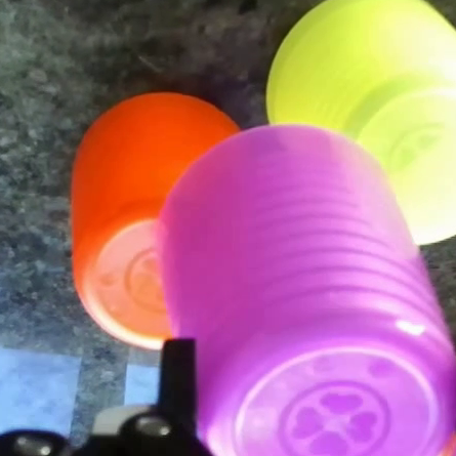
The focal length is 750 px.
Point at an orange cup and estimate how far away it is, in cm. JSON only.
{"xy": [148, 137], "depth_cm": 25.8}
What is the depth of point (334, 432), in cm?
15.5
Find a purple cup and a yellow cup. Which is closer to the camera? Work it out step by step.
Purple cup: pixel (293, 273), depth ~ 15.2 cm
Yellow cup: pixel (380, 76), depth ~ 21.7 cm
Comparison: 15.2 < 21.7
Closer: purple cup
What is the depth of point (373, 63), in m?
0.223
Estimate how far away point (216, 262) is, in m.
0.166
